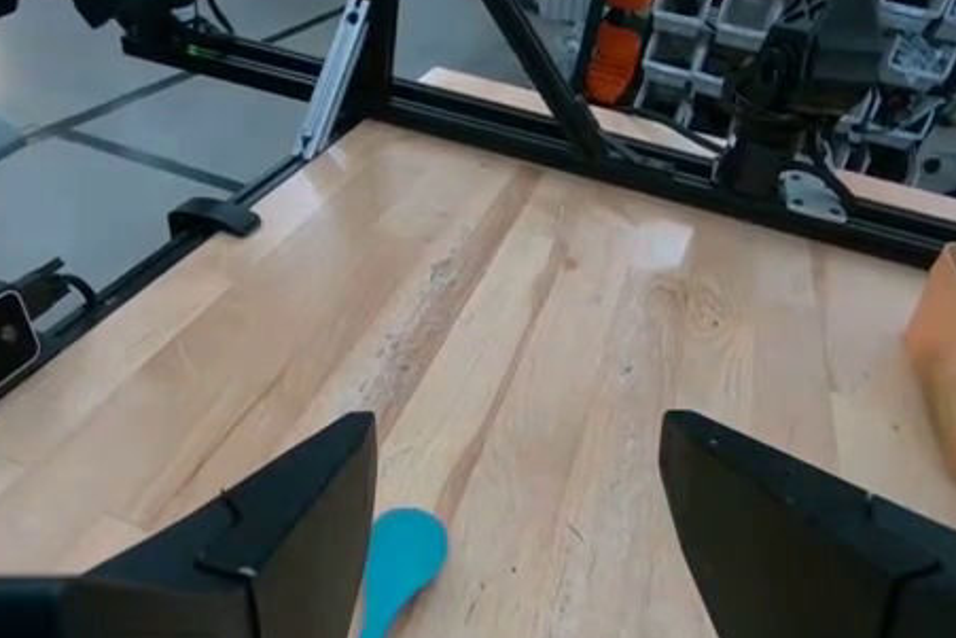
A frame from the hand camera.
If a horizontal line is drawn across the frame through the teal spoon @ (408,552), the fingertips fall above it.
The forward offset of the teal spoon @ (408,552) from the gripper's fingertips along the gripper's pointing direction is 14.7 cm.
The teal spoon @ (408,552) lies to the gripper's left.
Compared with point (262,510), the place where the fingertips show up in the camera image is higher.
